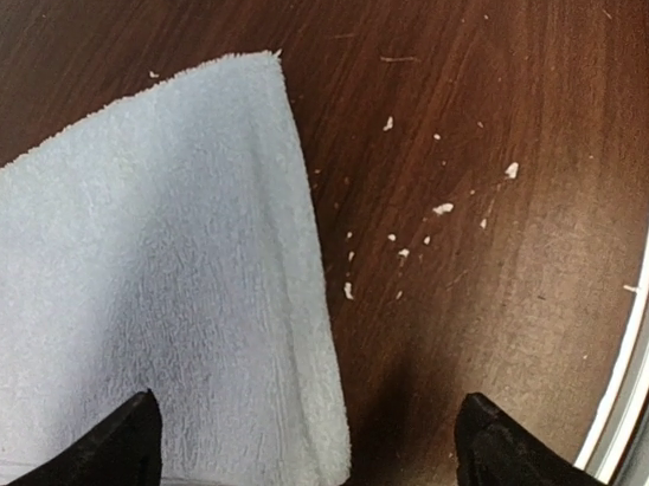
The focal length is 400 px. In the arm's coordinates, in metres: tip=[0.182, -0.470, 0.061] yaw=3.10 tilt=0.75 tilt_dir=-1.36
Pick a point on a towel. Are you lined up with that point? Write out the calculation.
Towel: pixel (140, 254)
Going straight down, the gripper lands at: (335, 394)
Offset right in the image ≈ -0.080 m
Offset up in the image ≈ 0.053 m
Image right, in the arm's axes = (cos(yaw), sin(yaw)) = (cos(3.10), sin(3.10)) = (-0.999, 0.042)
Image up, in the arm's axes = (-sin(yaw), cos(yaw)) = (-0.042, -0.999)
Move = offset right * image right + offset up * image up = -0.080 * (-0.999, 0.042) + 0.053 * (-0.042, -0.999) = (0.078, -0.056) m
New position = tip + move = (0.182, -0.470) + (0.078, -0.056) = (0.260, -0.526) m
Length of the move = sqrt(0.078^2 + (-0.056)^2) = 0.096 m
Lined up (within 0.02 m)? 0.096 >= 0.02, so no
